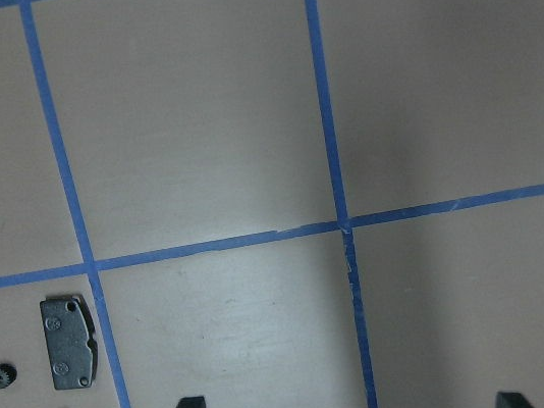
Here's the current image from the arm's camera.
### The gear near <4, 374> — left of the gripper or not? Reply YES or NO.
YES

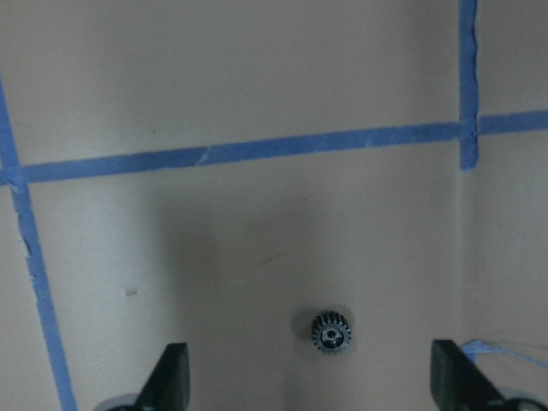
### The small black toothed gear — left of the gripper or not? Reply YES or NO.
NO

